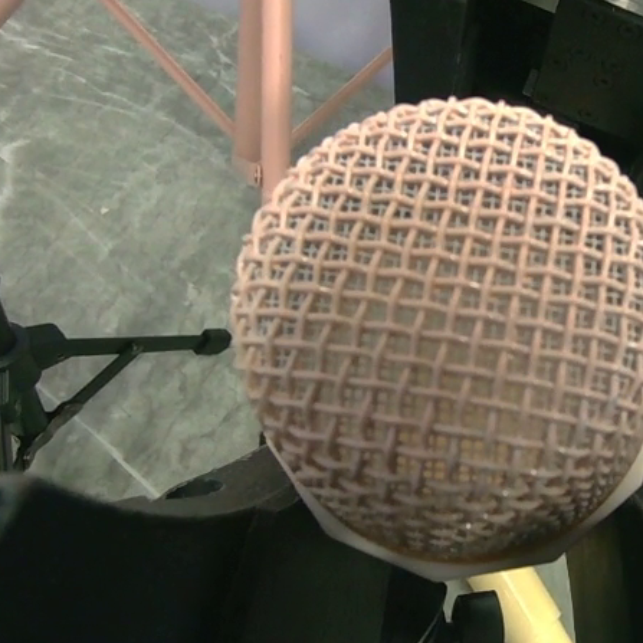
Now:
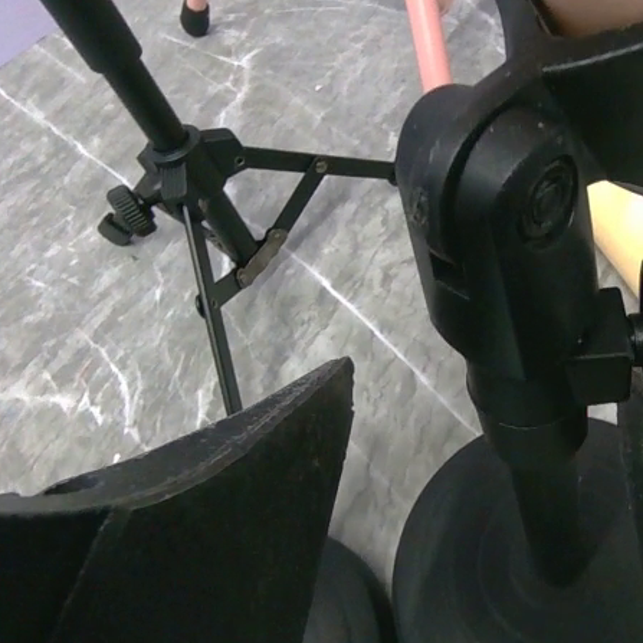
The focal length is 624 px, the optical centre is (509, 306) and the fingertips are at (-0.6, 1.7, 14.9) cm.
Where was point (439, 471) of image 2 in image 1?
out of view
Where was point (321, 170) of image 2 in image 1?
[136, 352]
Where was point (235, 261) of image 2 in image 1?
[21, 438]
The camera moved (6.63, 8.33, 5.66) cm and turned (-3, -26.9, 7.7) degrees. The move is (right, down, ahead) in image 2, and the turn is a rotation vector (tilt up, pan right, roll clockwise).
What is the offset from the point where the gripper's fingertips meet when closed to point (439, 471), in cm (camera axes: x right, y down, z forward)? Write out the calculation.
Same point in image 1: out of view, so can't triangulate
Depth by eye ≈ 23.4 cm
Right of the camera = (x - centre x) × depth / focal length = (439 - 509) × 23.4 / 624 = -2.6 cm
Down from the camera = (y - centre y) × depth / focal length = (471 - 306) × 23.4 / 624 = 6.2 cm
From the fingertips = (right, down, depth) - fingertips = (-2.6, 6.2, 23.4) - (-0.6, 1.7, 14.9) = (-2.0, 4.5, 8.5) cm
Is that point where the fingertips would close? no
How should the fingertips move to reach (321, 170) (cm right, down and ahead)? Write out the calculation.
Same point in image 1: (136, 352)
Lens distortion: small
Corrected for the turn = (136, 352) rotated by (3, 26.9, -7.7) degrees = (471, 339)
Parallax in y = 339 - 170 = 169 px
Pixels from centre = 339 - 306 = 33 px
Depth = (focal length × move down - pixels from centre × move ahead) / parallax = (624 × 8.33 - 33 × 5.66) / 169 = (5197.92 - 186.78) / 169 = 5011.14 / 169 = 29.7 cm
Right of the camera = (x - centre x) × depth / focal length = (321 - 509) × 29.7 / 624 = -8.9 cm
Down from the camera = (y - centre y) × depth / focal length = (170 - 306) × 29.7 / 624 = -6.5 cm
From the fingertips = (right, down, depth) - fingertips = (-8.9, -6.5, 29.7) - (-0.6, 1.7, 14.9) = (-8.3, -8.2, 14.8) cm
Is that point where the fingertips would close? no
